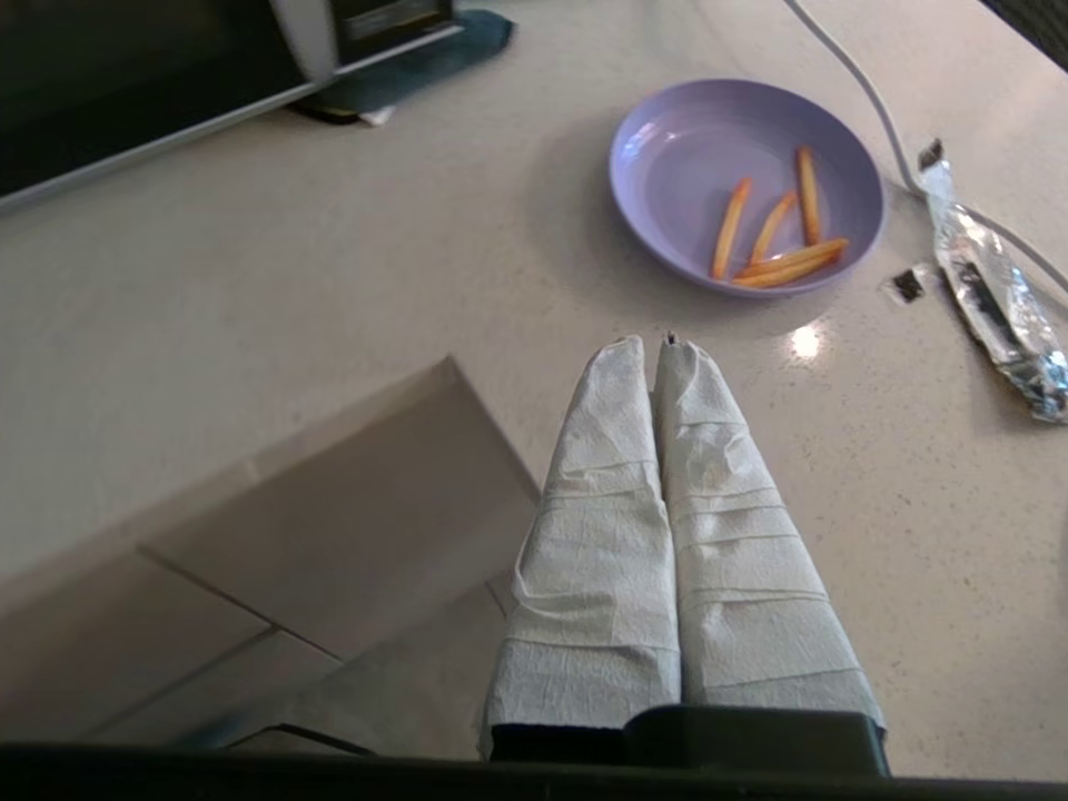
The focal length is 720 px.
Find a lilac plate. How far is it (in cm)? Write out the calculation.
Pixel: (714, 131)
Edge pixels: (613, 189), (881, 189)
Span in the image = 881 - 613 = 268 px
Physical span ~ 19.4 cm
Distance from the camera = focal length * physical span / span in the image = 720 * 19.4 / 268 = 52.1 cm
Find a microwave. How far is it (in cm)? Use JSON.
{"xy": [22, 90], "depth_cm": 38.6}
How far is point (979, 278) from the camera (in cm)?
49.5
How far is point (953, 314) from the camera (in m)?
0.488
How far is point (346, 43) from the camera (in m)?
0.485
